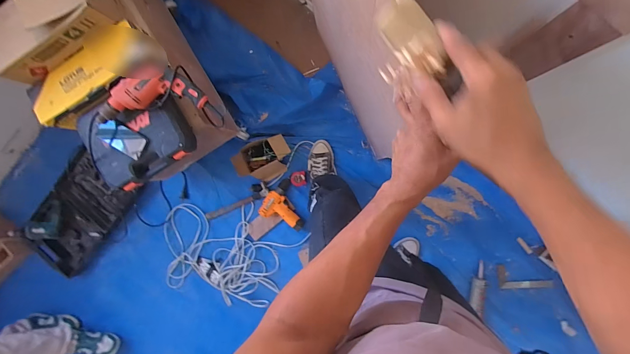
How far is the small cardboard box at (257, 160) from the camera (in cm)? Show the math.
Edges: (237, 173), (289, 147)
Real size ≈ 24.3 cm
Size in the image = √((289 − 237)² + (173 − 147)²) = 58 px
Focal length ≈ 310 px
Distance from the camera = focal length × real size ÷ size in the image = 310 × 24.3 ÷ 58 = 129.9 cm
